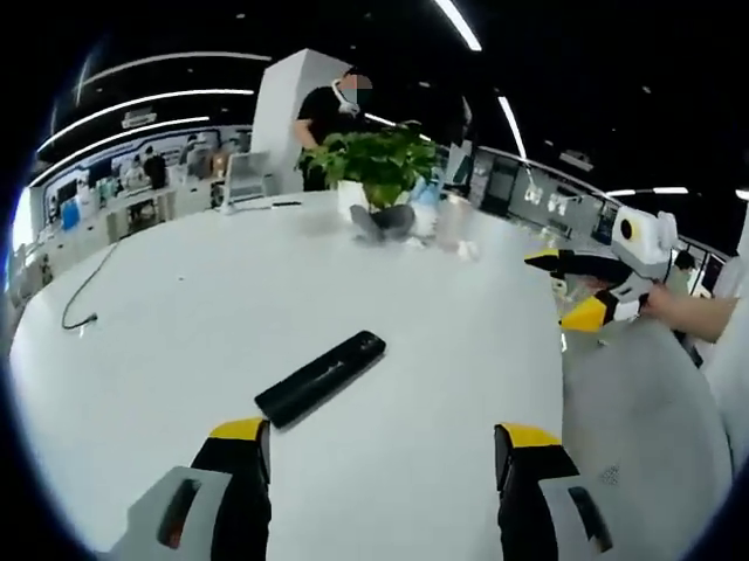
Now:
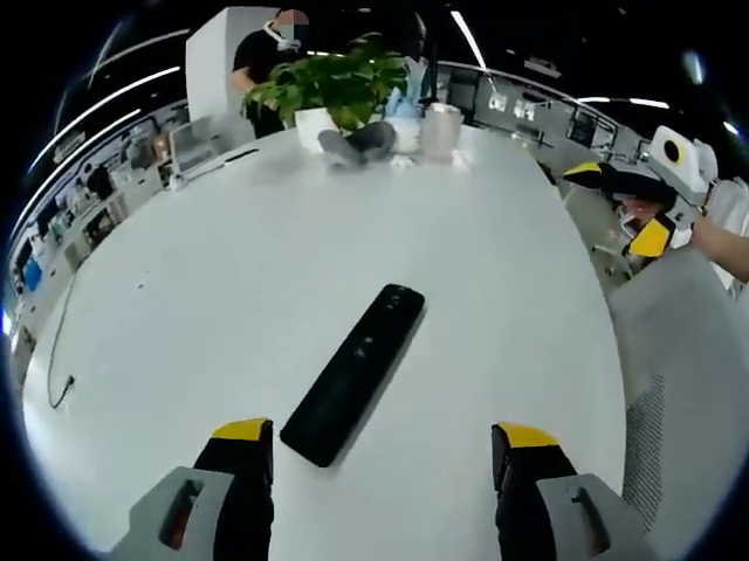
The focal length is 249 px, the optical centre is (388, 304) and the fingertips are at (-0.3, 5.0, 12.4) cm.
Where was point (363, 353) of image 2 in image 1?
[333, 370]
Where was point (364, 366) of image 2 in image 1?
[326, 377]
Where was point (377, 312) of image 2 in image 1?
[348, 347]
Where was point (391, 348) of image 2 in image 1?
[347, 373]
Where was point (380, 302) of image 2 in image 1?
[354, 341]
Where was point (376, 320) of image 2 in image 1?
[345, 352]
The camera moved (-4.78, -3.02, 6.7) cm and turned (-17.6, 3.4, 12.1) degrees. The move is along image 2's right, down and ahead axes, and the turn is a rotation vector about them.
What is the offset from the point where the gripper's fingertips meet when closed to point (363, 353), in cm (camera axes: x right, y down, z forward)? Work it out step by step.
In image 1: (333, 370)
Lens distortion: too large to triangulate
Estimated depth ≈ 16.8 cm
Right of the camera = (x - centre x) · depth / focal length = (363 - 388) · 16.8 / 249 = -1.7 cm
Down from the camera = (y - centre y) · depth / focal length = (353 - 304) · 16.8 / 249 = 3.3 cm
From the fingertips = (right, down, depth) - fingertips = (-1.7, 3.3, 16.8) - (-0.3, 5.0, 12.4) = (-1.4, -1.7, 4.4) cm
Between the fingers? no
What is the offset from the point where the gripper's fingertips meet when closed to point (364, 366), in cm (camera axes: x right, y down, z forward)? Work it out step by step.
In image 1: (326, 377)
Lens distortion: too large to triangulate
Estimated depth ≈ 16.2 cm
Right of the camera = (x - centre x) · depth / focal length = (364 - 388) · 16.2 / 249 = -1.6 cm
Down from the camera = (y - centre y) · depth / focal length = (366 - 304) · 16.2 / 249 = 4.0 cm
From the fingertips = (right, down, depth) - fingertips = (-1.6, 4.0, 16.2) - (-0.3, 5.0, 12.4) = (-1.3, -1.0, 3.8) cm
Between the fingers? no
